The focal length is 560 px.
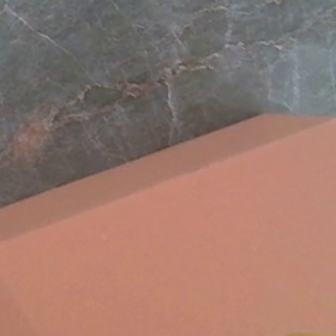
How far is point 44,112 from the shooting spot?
0.628 feet

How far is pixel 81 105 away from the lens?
0.200 meters

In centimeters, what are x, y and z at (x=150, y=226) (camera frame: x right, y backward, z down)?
(-0.5, -16.3, 1.7)

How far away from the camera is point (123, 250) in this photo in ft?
0.504

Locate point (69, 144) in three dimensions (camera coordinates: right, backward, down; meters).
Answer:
(-0.036, -0.200, -0.008)

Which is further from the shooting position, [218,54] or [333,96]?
[333,96]

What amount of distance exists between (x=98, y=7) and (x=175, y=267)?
0.326 ft

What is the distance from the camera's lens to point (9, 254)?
0.148 meters

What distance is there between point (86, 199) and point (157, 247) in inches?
1.37

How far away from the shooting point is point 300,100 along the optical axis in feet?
0.882

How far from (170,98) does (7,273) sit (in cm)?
10.7

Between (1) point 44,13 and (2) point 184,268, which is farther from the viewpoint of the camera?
(1) point 44,13

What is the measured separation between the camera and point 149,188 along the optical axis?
180 millimetres

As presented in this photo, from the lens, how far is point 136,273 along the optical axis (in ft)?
0.481

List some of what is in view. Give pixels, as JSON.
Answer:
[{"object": "box", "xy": [219, 294]}]

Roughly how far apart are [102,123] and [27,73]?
36 millimetres

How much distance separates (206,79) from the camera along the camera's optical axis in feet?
0.765

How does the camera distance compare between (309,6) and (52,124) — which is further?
(309,6)
